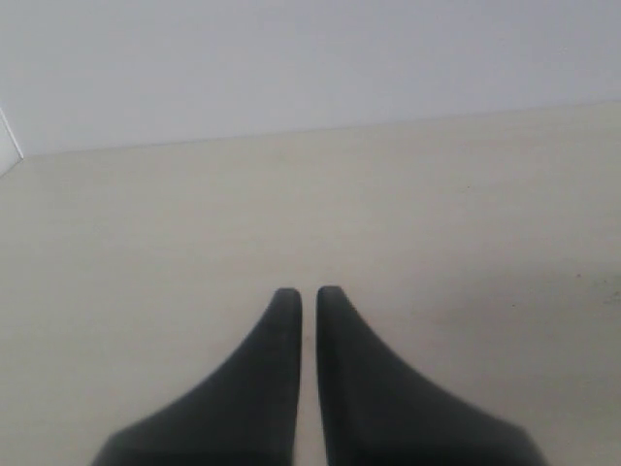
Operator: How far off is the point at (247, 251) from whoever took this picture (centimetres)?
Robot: About 45.6cm.
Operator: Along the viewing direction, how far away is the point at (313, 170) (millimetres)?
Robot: About 586mm.
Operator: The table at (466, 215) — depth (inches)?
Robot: About 18.5in.
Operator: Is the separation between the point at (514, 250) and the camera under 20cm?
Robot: No.
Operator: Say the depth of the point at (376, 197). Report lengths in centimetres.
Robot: About 51.5cm.
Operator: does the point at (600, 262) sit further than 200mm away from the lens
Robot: Yes.
